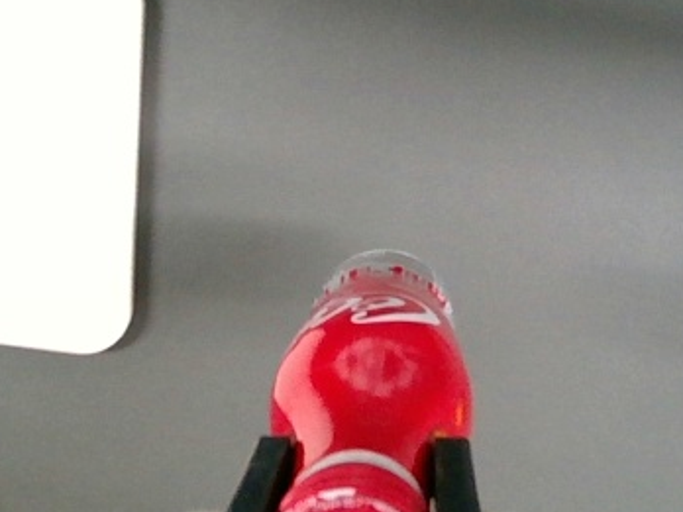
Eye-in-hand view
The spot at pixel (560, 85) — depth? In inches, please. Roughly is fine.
The camera is 18 in from the spot at pixel (560, 85).

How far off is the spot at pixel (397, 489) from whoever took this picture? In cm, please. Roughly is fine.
About 12 cm from the camera.

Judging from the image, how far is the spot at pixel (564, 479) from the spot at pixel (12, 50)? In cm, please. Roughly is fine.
Just about 47 cm.

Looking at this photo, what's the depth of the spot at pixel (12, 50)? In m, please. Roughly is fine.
About 0.49 m.

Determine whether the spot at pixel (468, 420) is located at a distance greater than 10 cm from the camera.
yes

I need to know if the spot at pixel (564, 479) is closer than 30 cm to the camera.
no

